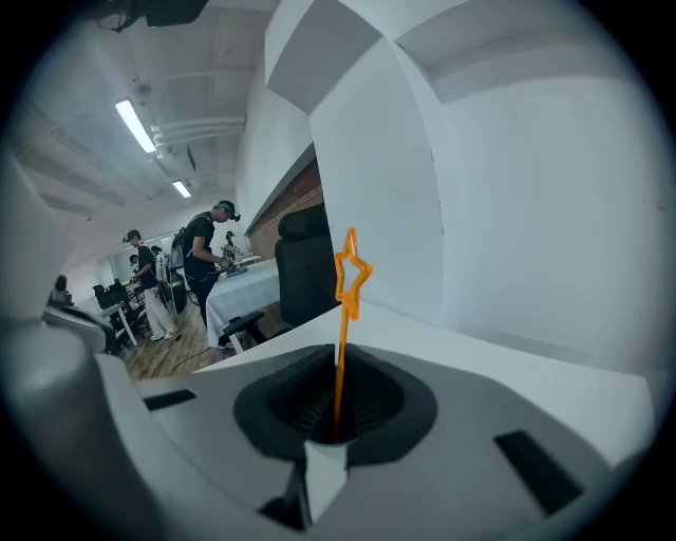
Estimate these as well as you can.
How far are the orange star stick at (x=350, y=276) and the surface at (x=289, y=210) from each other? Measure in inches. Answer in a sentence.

My estimate is 42.2 in.

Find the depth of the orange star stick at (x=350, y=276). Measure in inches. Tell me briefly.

Approximately 22.0 in.

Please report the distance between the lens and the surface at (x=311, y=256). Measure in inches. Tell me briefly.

Around 32.9 in.

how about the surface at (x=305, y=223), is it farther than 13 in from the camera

yes

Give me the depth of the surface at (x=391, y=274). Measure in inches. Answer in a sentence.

I'd say 15.9 in.

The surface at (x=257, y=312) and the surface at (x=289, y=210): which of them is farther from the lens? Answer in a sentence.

The surface at (x=289, y=210) is farther.

